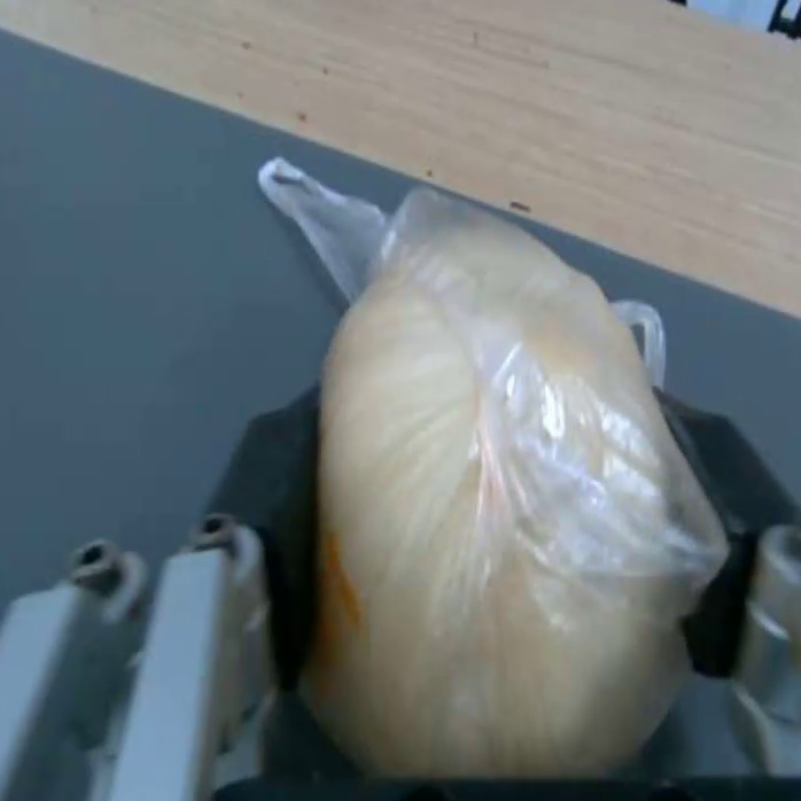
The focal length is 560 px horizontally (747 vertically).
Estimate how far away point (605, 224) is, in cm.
19.1
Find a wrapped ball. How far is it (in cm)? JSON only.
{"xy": [500, 504], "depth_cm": 8.2}
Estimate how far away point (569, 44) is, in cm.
27.8
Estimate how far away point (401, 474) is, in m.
0.086
